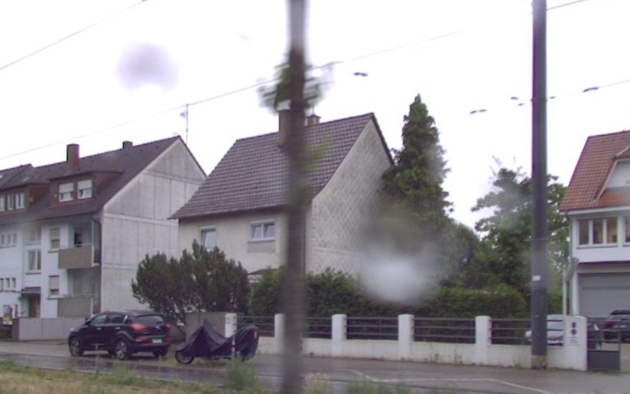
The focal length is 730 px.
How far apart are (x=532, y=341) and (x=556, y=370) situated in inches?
44.8

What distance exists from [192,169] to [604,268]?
83.5ft

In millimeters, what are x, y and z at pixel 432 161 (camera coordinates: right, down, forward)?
(5359, -1566, 34574)

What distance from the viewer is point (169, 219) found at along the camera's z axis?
4420 cm

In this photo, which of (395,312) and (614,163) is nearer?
(395,312)

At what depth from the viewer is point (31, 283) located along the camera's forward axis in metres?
44.3

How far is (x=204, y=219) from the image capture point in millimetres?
35322

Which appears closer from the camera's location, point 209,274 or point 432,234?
point 209,274

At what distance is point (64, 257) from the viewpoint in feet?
135

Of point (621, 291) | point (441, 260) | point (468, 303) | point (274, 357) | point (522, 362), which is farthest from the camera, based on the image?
point (621, 291)

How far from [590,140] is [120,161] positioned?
30.5m

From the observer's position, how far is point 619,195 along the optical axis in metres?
43.3

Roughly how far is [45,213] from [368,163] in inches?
830

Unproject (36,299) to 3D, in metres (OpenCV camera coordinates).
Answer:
(-17.26, 6.13, 44.01)

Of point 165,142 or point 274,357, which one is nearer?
point 274,357

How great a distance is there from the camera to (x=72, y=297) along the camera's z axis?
1652 inches

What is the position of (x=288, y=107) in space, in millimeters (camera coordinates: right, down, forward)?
(-107, -335, 2925)

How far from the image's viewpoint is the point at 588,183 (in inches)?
1800

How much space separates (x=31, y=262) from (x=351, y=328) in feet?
94.0

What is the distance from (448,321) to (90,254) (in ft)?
79.8

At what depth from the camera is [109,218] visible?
40.5 meters

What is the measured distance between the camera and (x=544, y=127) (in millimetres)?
19963

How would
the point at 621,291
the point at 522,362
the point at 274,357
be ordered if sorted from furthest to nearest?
the point at 621,291 > the point at 274,357 > the point at 522,362
